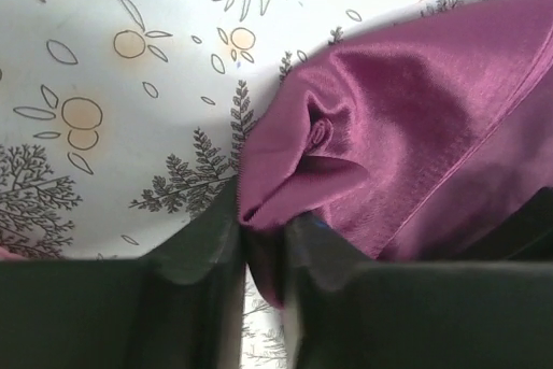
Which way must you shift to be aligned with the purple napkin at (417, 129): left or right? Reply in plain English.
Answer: Confirmed: right.
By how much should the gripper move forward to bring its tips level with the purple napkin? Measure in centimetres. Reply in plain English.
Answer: About 2.1 centimetres along the axis.
